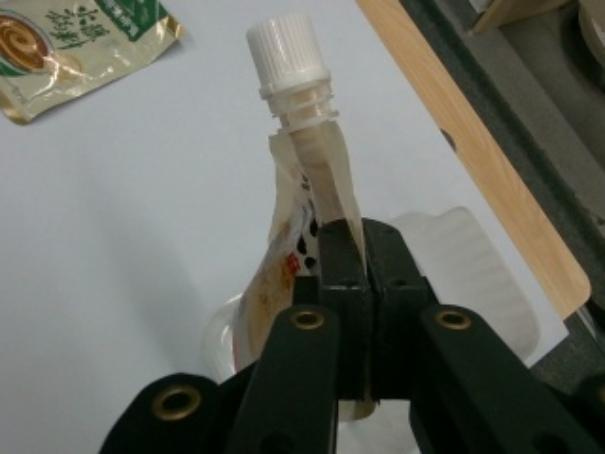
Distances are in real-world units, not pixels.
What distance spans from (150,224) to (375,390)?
1.034 ft

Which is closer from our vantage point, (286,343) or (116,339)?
(286,343)

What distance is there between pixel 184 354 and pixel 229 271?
0.08 meters

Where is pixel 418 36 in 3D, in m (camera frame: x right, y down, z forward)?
(0.159, -0.260, 0.553)

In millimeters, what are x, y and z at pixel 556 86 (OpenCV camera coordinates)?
(968, -536, 1515)

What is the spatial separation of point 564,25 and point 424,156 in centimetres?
171.2

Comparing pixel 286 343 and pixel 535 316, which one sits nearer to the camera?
pixel 286 343

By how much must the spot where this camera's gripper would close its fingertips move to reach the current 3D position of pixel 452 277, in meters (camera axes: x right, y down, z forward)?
(0.127, 0.040, 0.266)

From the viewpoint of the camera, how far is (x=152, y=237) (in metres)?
0.35

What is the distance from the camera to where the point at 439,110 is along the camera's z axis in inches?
20.29

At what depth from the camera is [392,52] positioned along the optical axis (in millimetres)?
530

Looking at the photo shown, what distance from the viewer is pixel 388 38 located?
535 millimetres

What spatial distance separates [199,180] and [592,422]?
363 mm

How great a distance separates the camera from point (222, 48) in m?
0.44

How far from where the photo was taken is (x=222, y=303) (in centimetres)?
35.0

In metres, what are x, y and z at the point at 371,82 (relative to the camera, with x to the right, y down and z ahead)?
(0.081, -0.169, 0.476)

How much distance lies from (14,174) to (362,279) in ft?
1.21

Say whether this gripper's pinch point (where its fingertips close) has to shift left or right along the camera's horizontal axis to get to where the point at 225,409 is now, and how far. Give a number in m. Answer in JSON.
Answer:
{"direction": "left", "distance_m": 0.024}

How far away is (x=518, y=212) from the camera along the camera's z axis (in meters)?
0.49

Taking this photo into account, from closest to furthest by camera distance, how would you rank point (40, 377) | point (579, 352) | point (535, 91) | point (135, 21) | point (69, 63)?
point (40, 377), point (69, 63), point (135, 21), point (579, 352), point (535, 91)

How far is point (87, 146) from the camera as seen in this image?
1.210 feet

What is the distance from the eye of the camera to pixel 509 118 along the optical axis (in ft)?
4.59

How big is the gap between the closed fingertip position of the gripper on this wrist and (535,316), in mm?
271

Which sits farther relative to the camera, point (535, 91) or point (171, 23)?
point (535, 91)

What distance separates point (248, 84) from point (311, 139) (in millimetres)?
362

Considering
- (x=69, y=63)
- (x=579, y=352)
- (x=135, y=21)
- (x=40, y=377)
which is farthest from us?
(x=579, y=352)

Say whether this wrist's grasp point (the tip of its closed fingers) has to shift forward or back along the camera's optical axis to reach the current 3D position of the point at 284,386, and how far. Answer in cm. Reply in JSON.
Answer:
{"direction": "back", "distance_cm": 5.6}
